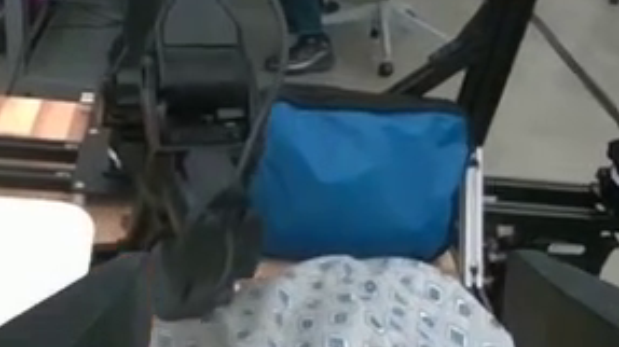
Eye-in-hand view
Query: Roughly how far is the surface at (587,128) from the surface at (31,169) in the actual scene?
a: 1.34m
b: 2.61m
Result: b
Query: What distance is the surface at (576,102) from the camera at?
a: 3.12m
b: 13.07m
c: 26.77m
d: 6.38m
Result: a
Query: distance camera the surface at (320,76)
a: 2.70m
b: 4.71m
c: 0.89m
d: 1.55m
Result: a
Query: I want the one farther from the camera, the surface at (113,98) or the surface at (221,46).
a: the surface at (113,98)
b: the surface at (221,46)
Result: a
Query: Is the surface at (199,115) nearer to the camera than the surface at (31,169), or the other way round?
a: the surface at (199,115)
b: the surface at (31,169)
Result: a
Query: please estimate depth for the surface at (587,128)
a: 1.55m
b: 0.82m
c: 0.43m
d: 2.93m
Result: d
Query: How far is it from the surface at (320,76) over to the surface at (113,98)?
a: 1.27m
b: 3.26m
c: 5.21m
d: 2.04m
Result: d
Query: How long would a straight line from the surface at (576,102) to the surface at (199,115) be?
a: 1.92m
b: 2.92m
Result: b
